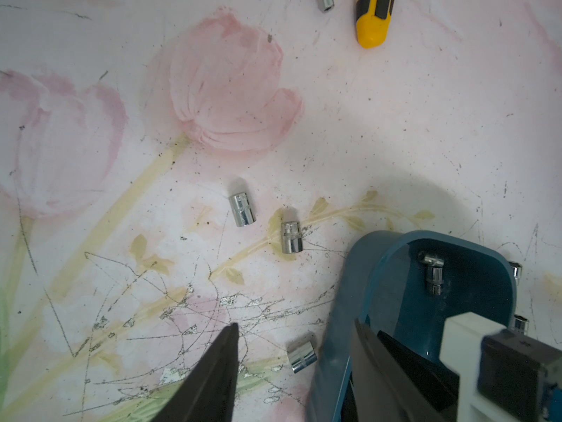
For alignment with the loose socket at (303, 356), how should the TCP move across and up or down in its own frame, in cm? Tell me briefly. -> It's 0.7 cm to the right and 13.6 cm down.
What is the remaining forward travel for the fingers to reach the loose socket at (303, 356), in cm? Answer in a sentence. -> For the fingertips to be even with the loose socket at (303, 356), the arm must advance 8.0 cm.
